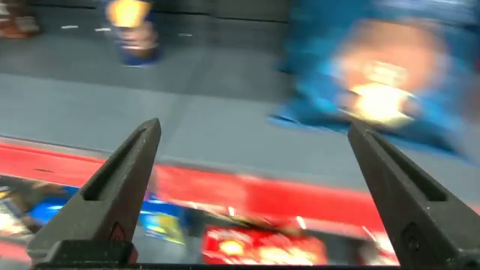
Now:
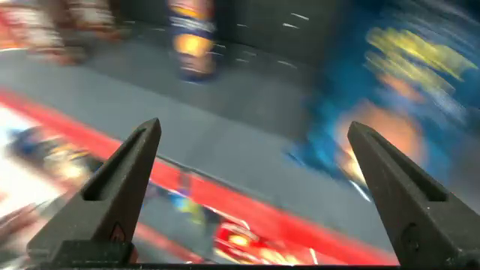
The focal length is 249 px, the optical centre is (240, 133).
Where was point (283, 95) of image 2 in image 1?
[249, 63]
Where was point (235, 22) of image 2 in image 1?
out of view
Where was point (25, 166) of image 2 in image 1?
out of view
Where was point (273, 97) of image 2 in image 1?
[239, 66]
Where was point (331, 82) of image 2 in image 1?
[308, 16]
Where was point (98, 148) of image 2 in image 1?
[22, 159]
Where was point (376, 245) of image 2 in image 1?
hidden
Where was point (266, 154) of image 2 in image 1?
[250, 120]
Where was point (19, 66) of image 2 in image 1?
out of view
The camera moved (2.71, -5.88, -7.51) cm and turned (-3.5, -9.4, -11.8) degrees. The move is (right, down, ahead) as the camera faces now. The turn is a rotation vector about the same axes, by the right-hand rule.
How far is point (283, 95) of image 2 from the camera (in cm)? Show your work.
Match in image 1: (249, 63)
Lens distortion: small
With the camera's turn undone = (249, 63) rotated by (3.5, 9.4, 11.8) degrees = (307, 52)
Parallax in y = 52 - 95 = -43 px
Pixels from centre = 52 - 133 = -81 px
Depth = (focal length × move down - pixels from centre × move ahead) / parallax = (249 × (-5.88) - (-81) × (-7.51)) / (-43) = (-1464.12 - 608.31) / (-43) = -2072.43 / (-43) = 48.2 cm
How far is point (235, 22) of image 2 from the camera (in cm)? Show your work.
Match in image 1: out of view, so can't triangulate
Depth ≈ 47.4 cm
